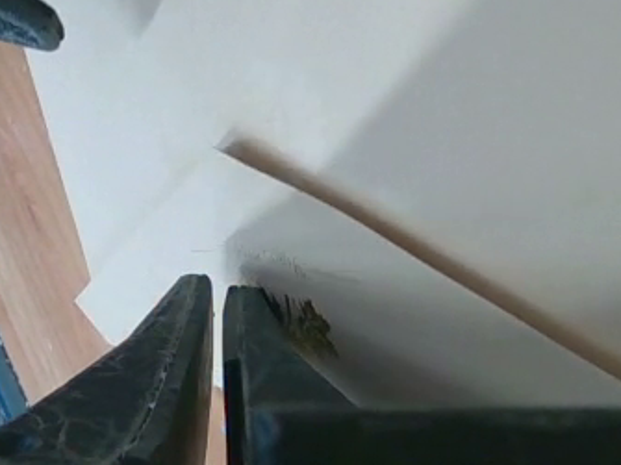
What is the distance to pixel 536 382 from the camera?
10.1 cm

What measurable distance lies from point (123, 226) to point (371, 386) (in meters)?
0.10

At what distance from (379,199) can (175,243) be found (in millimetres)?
72

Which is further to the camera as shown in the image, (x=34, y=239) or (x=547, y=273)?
(x=34, y=239)

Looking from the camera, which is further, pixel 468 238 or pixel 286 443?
pixel 468 238

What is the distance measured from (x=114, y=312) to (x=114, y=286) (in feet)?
0.04

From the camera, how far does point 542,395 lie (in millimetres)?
101

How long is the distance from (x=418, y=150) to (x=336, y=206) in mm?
22

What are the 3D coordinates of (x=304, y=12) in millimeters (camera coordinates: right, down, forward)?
(-1, -31, 112)

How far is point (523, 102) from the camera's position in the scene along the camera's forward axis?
3.45 inches

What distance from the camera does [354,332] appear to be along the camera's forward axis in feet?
0.42

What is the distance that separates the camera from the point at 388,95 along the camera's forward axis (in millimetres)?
104

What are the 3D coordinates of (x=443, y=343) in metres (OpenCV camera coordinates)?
(0.018, 0.015, 0.111)

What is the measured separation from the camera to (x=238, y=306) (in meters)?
0.13

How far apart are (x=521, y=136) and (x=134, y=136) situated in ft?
0.36

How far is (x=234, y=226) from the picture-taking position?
0.15 meters

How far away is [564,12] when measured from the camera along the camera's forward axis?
8.0 cm

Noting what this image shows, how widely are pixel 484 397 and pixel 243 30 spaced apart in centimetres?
6.7

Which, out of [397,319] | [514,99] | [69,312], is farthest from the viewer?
[69,312]

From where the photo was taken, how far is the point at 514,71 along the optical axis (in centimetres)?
8.7

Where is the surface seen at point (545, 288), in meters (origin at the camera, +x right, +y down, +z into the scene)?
(0.027, 0.006, 0.094)

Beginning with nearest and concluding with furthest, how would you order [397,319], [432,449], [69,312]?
[432,449] < [397,319] < [69,312]

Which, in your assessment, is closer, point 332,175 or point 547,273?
point 547,273
